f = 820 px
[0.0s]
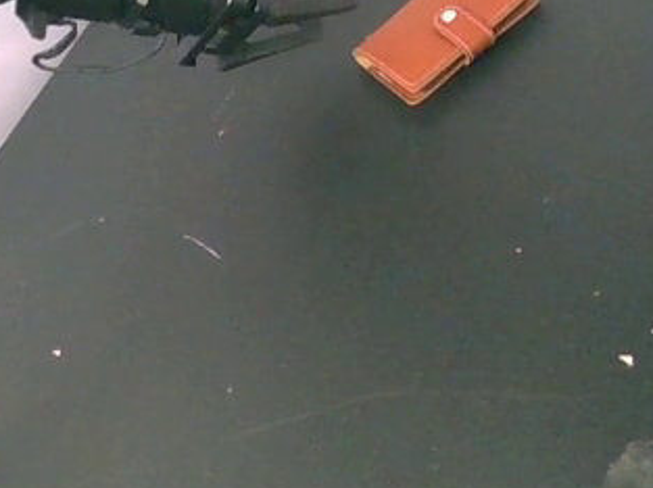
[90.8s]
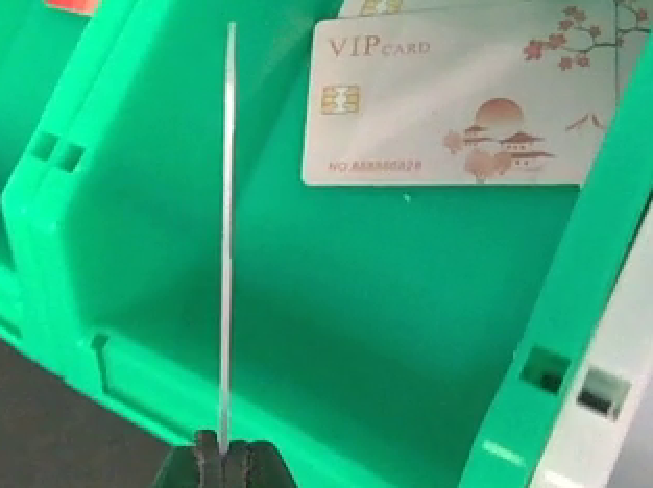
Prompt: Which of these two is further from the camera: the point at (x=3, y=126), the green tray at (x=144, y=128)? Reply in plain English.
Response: Farther: the point at (x=3, y=126)

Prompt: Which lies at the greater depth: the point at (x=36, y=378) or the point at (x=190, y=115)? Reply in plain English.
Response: The point at (x=36, y=378), it's more distant.

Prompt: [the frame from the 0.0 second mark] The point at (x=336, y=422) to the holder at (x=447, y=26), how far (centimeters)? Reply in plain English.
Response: 25.6 cm

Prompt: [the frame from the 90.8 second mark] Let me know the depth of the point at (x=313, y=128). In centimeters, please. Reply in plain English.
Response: Roughly 24.8 cm from the viewpoint.

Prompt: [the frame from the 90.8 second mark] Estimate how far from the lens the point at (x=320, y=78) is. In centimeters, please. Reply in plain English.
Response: I'd say 25.0 cm.

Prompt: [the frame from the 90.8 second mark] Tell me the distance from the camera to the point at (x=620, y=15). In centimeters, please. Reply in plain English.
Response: I'd say 23.0 cm.

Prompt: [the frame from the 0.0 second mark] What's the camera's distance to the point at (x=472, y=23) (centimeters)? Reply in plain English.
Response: About 51.6 cm from the camera.

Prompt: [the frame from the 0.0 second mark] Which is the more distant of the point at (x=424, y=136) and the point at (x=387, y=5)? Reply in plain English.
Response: The point at (x=387, y=5) is deeper.

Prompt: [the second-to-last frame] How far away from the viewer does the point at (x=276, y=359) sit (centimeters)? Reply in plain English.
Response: About 47.4 cm from the camera.

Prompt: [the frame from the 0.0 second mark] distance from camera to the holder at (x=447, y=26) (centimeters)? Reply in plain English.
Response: Maybe 52.4 cm.

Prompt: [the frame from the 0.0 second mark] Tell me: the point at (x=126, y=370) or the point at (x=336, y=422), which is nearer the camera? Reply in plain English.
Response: The nearer one is the point at (x=336, y=422).

